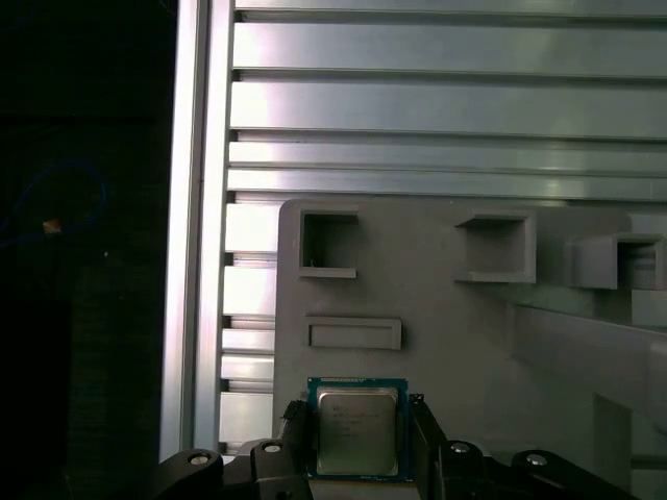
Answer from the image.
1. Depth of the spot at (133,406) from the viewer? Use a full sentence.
Measured from the camera, the spot at (133,406) is 111 centimetres away.
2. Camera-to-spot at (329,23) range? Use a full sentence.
The distance between the lens and the spot at (329,23) is 27 centimetres.
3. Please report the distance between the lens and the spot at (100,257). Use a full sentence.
The depth of the spot at (100,257) is 113 centimetres.
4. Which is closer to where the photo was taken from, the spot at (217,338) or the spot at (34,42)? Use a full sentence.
From the camera's viewpoint, the closer of the spot at (217,338) and the spot at (34,42) is the spot at (217,338).
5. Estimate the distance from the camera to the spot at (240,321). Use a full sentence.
The estimated depth of the spot at (240,321) from the camera is 26 centimetres.
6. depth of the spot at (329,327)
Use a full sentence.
In camera coordinates, the spot at (329,327) has a depth of 24 centimetres.
